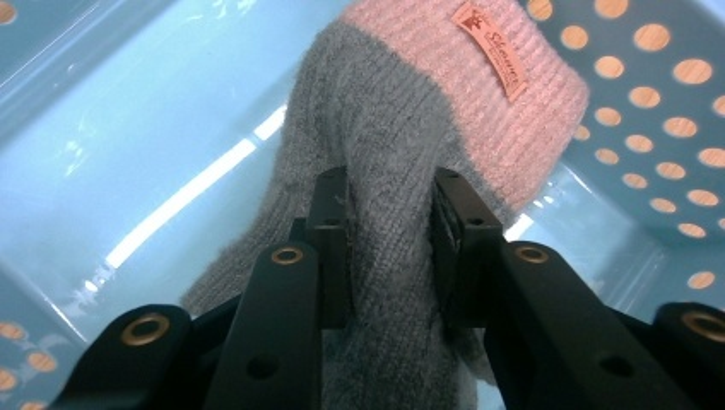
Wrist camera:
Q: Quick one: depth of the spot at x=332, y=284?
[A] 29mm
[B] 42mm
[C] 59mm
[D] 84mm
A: D
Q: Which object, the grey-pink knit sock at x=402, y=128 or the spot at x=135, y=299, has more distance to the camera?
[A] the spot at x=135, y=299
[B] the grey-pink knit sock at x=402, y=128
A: A
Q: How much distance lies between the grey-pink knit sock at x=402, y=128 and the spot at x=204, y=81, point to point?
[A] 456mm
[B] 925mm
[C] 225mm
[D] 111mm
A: D
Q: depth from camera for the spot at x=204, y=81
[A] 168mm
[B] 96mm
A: A
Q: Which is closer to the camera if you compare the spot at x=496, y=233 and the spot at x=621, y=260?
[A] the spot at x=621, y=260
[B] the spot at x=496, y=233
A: B
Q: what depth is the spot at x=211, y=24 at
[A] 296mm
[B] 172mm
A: B
